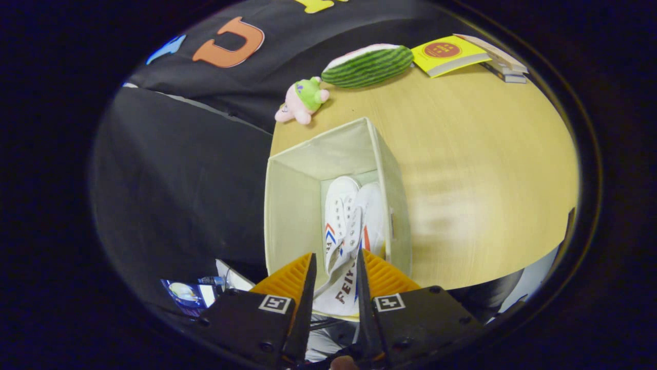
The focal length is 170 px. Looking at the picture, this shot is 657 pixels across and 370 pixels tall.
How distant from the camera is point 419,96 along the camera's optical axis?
1.062ft

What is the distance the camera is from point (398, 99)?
36.1 cm

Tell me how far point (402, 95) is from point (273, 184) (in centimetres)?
41.4

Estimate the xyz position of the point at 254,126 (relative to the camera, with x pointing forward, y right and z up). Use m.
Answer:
(0.911, -0.508, 0.448)

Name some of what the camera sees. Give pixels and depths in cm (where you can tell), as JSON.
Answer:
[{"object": "open storage box", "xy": [292, 205], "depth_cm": 32.5}, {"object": "plush toy", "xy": [303, 100], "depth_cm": 45.2}, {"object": "white shoe", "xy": [343, 231]}, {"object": "wooden table", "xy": [477, 169]}, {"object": "watermelon cushion", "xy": [368, 65], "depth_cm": 31.6}]

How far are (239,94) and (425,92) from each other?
2.683ft

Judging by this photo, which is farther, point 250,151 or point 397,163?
point 250,151

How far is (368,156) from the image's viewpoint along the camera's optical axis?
0.29 metres

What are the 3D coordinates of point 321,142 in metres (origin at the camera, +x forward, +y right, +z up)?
(0.251, -0.018, 0.079)

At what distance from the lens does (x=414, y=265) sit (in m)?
0.26

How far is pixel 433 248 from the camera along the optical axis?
0.25m

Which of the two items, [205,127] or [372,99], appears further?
[205,127]

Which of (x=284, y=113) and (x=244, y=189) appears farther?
(x=244, y=189)

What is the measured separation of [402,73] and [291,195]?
51.0 centimetres

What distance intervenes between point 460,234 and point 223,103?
44.20 inches

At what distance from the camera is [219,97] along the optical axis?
57.7cm

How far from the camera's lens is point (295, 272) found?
10.8 cm

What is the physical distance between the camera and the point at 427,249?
0.848ft
